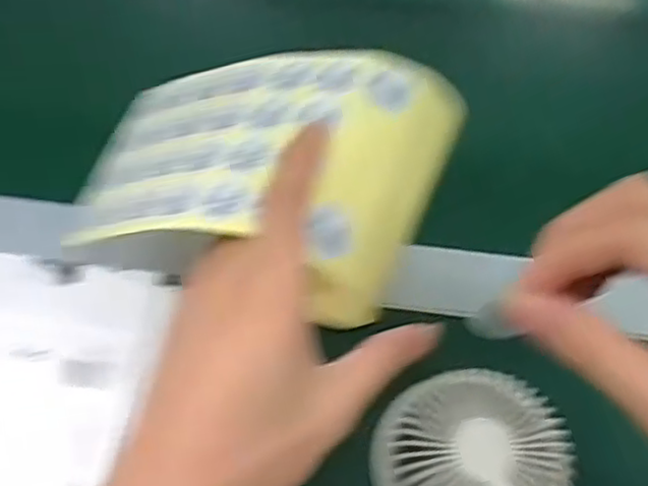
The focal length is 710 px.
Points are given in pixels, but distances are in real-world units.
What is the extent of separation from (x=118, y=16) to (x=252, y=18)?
19.2 centimetres

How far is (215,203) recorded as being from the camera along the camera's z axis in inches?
12.02

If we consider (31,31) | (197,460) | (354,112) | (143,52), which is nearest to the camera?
(197,460)

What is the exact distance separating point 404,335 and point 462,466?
71 mm

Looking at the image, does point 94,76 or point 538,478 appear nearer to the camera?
point 538,478

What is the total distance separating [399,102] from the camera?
0.33 metres

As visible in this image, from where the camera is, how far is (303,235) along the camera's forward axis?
0.949 ft

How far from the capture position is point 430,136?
0.34 meters

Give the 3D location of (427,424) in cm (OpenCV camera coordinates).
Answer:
(4.9, 8.6, 33.7)

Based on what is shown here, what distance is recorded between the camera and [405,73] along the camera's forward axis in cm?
33.4

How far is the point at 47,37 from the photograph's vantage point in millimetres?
921

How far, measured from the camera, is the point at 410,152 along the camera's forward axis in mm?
335

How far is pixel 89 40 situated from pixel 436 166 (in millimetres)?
751

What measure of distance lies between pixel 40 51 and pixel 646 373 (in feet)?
2.91

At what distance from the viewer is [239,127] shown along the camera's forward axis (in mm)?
332

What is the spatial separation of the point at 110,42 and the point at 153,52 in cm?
6.6

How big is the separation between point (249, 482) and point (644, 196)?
171 mm

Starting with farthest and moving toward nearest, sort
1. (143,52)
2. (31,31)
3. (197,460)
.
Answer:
(143,52)
(31,31)
(197,460)

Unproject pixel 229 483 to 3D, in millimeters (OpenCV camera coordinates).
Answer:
(-32, 82, 240)

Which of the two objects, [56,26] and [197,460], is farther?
[56,26]

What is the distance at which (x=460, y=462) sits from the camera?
32.4cm

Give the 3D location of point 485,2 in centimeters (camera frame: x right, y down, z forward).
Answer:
(20.6, -30.7, 91.6)
